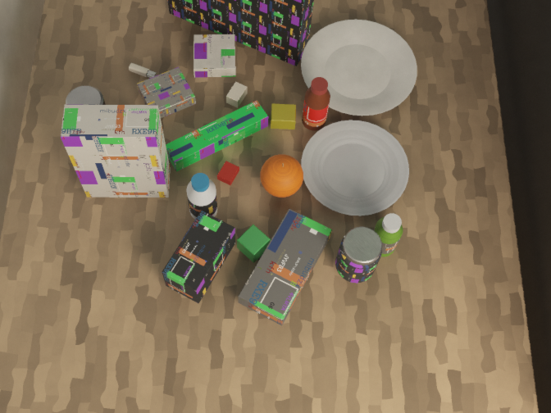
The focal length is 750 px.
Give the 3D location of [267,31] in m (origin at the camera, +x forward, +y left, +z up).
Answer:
(1.431, 0.015, 0.334)

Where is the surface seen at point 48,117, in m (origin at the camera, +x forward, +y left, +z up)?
(1.417, 0.433, 0.170)

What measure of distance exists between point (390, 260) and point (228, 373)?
34.4 cm

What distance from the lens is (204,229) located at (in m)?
1.253

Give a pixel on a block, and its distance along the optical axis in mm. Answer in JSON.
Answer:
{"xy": [236, 94], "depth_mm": 1425}

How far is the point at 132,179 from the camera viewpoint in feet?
4.229

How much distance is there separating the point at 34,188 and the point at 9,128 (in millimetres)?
285

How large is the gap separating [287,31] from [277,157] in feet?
0.837

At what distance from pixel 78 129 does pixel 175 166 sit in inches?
9.54

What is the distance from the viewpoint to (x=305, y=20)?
1388mm

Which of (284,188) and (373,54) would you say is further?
(373,54)

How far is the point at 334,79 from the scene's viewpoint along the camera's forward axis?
4.830 ft

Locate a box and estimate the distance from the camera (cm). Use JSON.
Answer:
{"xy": [216, 135], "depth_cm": 137.2}

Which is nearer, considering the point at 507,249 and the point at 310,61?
the point at 507,249

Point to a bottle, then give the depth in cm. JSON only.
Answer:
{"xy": [389, 233], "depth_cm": 124.8}

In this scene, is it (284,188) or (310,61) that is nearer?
(284,188)

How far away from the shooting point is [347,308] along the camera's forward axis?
4.203ft

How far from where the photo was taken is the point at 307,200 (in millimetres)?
1364

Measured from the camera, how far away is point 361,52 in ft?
4.924

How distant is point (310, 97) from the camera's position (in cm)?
134.4
